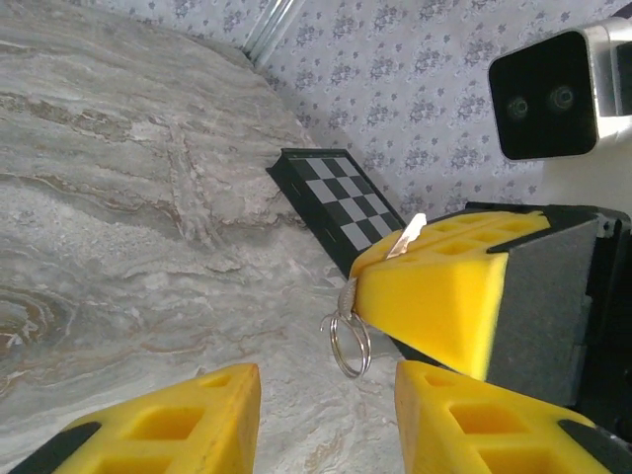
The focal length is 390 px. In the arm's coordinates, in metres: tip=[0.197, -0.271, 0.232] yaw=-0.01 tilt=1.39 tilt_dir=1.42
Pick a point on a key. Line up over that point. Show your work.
Key: at (406, 237)
Going straight down, the gripper lands: below the image
Gap right in the image ≈ 0.014 m
Gap up in the image ≈ 0.043 m
Image right, in the arm's axes = (cos(yaw), sin(yaw)) = (cos(-0.01), sin(-0.01)) = (1.000, -0.010)
Image up, in the arm's axes = (-sin(yaw), cos(yaw)) = (0.010, 1.000)
Move = gap right × image right + gap up × image up = 0.014 × (1.000, -0.010) + 0.043 × (0.010, 1.000) = (0.014, 0.043) m
Goal = tip + move = (0.197, -0.271) + (0.014, 0.043) = (0.211, -0.228) m
Distance to move = √(0.014² + 0.043²) = 0.045 m
Lined up before moving (within 0.02 m)? 0.045 ≥ 0.02, so no
